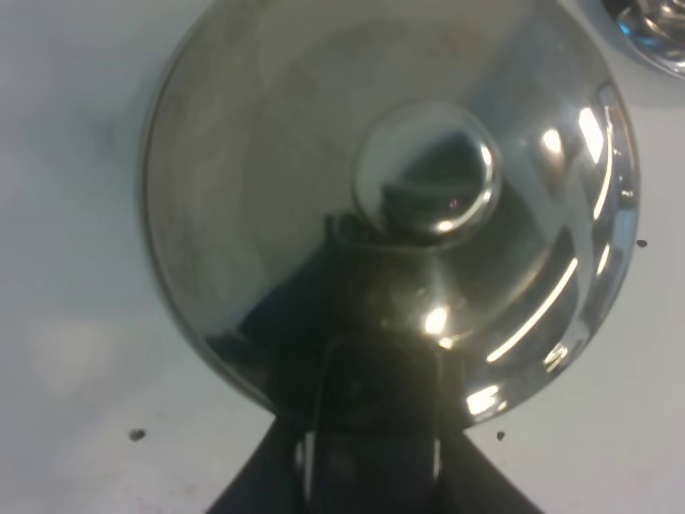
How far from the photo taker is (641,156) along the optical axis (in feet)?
0.740

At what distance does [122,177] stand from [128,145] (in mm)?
10

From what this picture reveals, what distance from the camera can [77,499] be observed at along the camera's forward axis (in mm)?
215

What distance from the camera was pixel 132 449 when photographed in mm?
215

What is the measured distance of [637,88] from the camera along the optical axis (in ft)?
0.731

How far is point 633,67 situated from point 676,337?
0.313ft

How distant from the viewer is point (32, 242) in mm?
207

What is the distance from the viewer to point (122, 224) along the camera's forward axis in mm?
209

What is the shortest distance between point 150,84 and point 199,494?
0.135 m

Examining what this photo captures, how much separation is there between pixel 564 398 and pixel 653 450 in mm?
39

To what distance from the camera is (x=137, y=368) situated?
21.3 centimetres

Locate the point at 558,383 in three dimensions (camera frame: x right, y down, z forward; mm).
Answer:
(76, 45, 230)

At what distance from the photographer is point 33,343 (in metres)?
0.209

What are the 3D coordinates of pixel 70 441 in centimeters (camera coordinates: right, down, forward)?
(-8.8, 6.1, 21.3)

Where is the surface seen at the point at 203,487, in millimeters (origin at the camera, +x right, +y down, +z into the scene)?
(-46, 78, 219)

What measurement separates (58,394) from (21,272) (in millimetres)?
41

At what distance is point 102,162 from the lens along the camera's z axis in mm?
206
